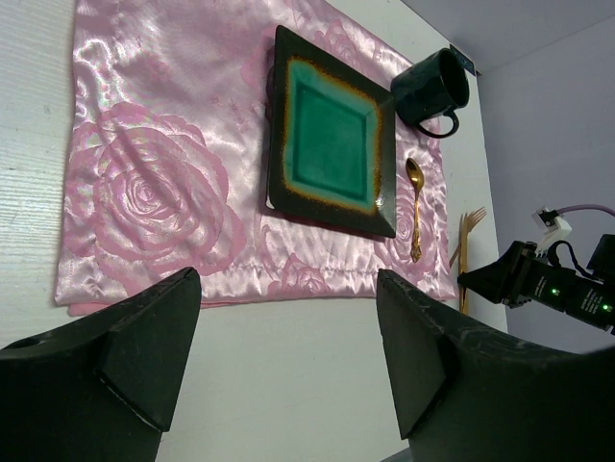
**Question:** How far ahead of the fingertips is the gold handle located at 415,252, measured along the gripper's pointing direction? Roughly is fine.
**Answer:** 25 centimetres along the approach axis.

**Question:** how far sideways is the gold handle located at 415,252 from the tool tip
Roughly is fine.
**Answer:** My estimate is 17 centimetres right.

